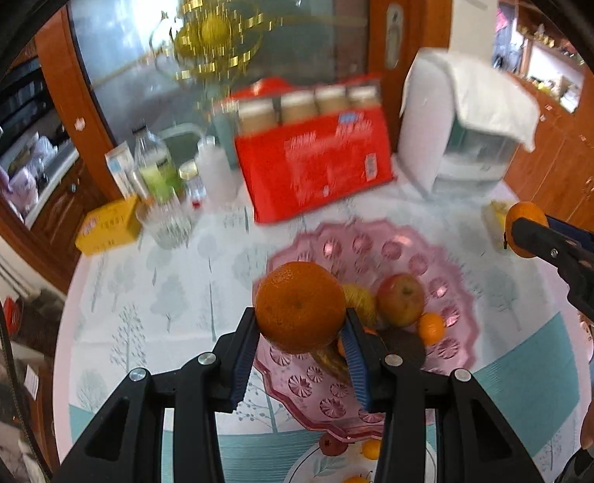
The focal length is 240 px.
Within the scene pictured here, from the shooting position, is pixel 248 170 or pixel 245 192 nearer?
pixel 248 170

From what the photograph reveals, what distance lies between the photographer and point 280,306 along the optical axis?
103 mm

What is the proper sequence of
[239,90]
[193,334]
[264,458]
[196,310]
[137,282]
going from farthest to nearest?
1. [239,90]
2. [137,282]
3. [196,310]
4. [193,334]
5. [264,458]

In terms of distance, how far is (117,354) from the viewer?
0.905ft

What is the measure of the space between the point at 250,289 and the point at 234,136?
0.233m

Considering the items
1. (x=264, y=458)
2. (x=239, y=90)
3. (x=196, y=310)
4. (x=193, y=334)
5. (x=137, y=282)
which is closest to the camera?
(x=264, y=458)

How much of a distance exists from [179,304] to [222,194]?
0.746 ft

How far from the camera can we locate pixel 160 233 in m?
0.370

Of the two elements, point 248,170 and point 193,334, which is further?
point 248,170

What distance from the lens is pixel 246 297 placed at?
1.098ft

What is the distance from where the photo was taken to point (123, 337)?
295 mm

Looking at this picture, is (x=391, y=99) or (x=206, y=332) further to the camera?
(x=391, y=99)

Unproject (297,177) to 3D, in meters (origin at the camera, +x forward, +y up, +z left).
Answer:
(0.364, 0.100, 0.000)

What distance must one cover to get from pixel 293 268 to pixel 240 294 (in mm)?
249

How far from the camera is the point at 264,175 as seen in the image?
1.146 feet

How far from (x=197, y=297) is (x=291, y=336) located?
286 mm

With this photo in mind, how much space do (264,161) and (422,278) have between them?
0.922 ft

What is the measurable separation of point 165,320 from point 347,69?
59.7 centimetres

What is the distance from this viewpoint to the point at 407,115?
395mm

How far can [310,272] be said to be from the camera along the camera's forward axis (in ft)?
0.364

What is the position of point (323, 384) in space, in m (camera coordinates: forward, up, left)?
(0.232, -0.159, -0.030)

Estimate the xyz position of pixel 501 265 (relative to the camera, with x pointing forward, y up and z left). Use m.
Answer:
(0.329, -0.039, -0.391)

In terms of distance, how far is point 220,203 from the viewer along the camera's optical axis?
1.515 feet
